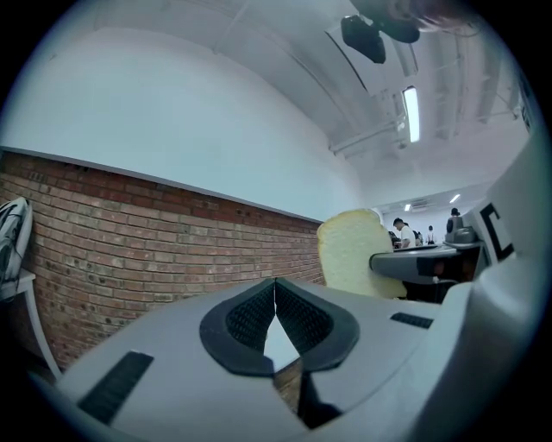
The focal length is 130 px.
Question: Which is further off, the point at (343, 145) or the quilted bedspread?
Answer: quilted bedspread not found

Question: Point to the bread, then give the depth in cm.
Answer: (350, 257), 16.5 centimeters

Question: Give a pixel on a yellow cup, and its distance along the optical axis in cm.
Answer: can't see any yellow cup

